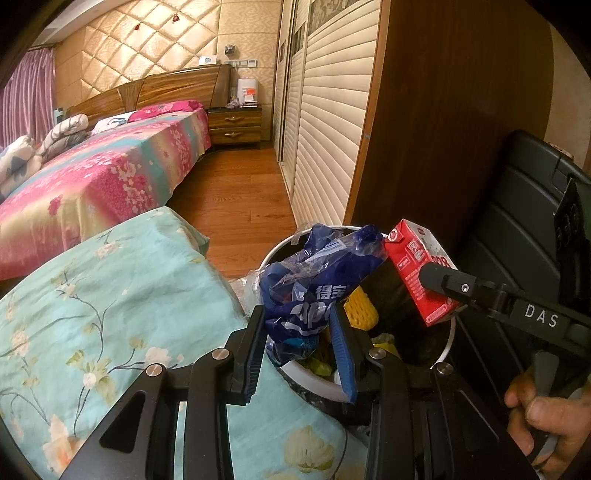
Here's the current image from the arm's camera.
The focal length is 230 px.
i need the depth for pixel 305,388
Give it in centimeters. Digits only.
15.6

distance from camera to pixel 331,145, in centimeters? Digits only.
60.0

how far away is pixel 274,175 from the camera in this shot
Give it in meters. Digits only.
1.560

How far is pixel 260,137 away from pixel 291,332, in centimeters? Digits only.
211.8

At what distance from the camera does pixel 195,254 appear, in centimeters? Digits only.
25.8

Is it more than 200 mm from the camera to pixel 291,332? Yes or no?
no

